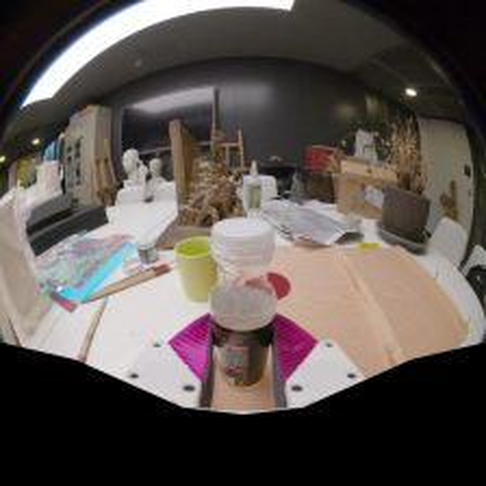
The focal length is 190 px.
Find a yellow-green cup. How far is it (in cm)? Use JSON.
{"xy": [198, 267], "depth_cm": 29.9}
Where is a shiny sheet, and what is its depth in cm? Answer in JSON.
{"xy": [92, 270], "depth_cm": 34.1}
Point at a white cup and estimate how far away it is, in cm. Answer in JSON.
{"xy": [146, 248], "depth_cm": 43.2}
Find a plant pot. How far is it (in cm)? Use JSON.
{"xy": [404, 213], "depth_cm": 46.2}
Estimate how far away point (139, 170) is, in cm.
210.4
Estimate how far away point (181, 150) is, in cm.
54.2
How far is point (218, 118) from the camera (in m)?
2.104
